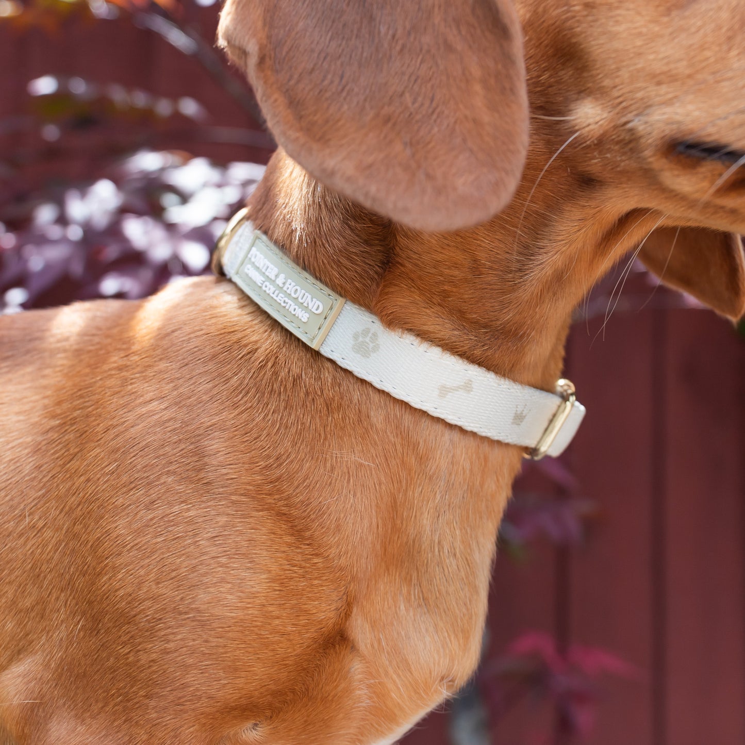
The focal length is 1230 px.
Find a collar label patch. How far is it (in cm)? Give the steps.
Location: (284, 290)
Opposite edges: (234, 239), (328, 331)
Span in pixels = √((328 − 234)² + (331 − 239)²) = 132 px
Physical span ≈ 3.7 cm
Depth = focal length × physical span ÷ span in pixels = 1230 × 3.7 ÷ 132 = 34.5 cm
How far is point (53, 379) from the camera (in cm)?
36.7
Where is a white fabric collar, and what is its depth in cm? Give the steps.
Location: (397, 353)
Opposite edges: (218, 246), (564, 445)
Span in pixels = √((564 − 218)² + (445 − 246)²) = 399 px
Physical span ≈ 11.3 cm
Depth = focal length × physical span ÷ span in pixels = 1230 × 11.3 ÷ 399 = 34.8 cm
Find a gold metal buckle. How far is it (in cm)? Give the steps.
Location: (556, 419)
Opposite edges: (536, 460), (572, 383)
Span in pixels = √((572 − 536)² + (460 − 383)²) = 85 px
Physical span ≈ 2.5 cm
Depth = focal length × physical span ÷ span in pixels = 1230 × 2.5 ÷ 85 = 36.2 cm
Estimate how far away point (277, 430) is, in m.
0.340
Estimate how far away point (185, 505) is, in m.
0.329
